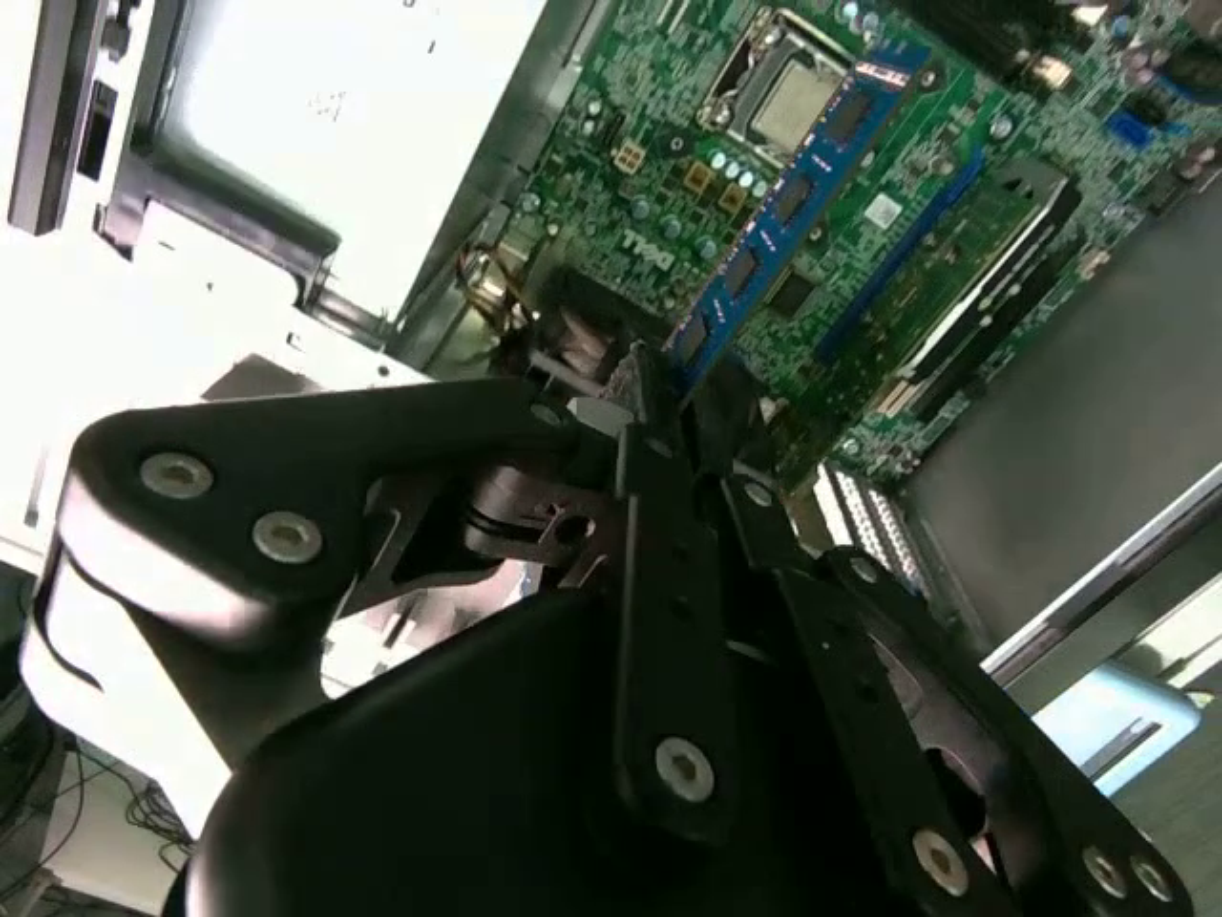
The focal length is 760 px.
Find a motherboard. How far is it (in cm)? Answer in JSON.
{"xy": [936, 138], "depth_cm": 32.0}
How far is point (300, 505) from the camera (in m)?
0.08
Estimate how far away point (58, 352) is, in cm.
41.1
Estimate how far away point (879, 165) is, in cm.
32.7
